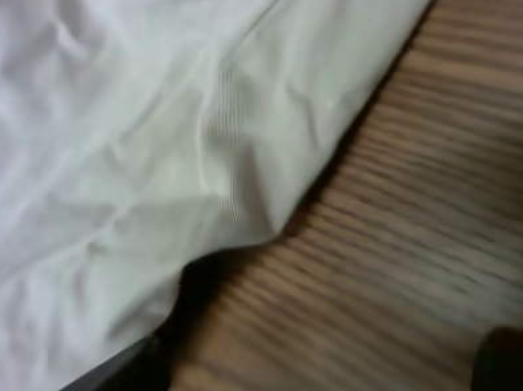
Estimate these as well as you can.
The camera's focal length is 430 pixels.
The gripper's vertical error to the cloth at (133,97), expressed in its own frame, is 4 cm up.
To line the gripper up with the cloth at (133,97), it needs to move 7 cm to the left.
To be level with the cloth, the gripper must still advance 8 cm.
